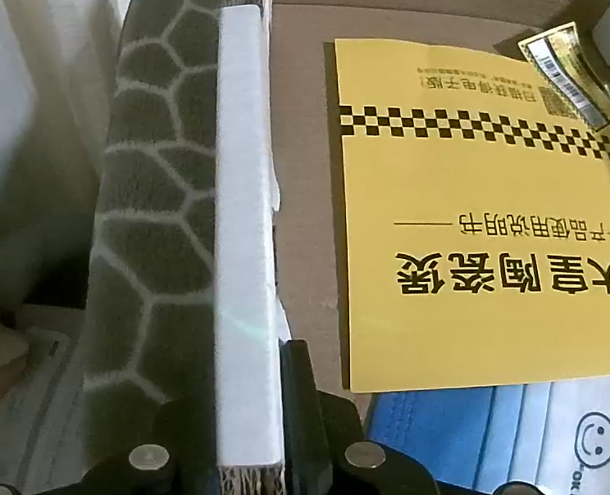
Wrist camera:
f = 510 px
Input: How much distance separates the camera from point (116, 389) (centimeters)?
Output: Close to 12.6 centimeters.
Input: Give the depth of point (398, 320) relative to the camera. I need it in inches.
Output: Close to 5.6 inches.
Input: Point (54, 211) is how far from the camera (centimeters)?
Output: Its depth is about 39.8 centimeters.
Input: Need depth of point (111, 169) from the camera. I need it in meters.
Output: Roughly 0.154 meters.
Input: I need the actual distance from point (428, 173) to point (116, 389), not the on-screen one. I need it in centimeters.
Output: About 11.7 centimeters.
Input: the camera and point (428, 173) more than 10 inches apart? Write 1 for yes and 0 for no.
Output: 0
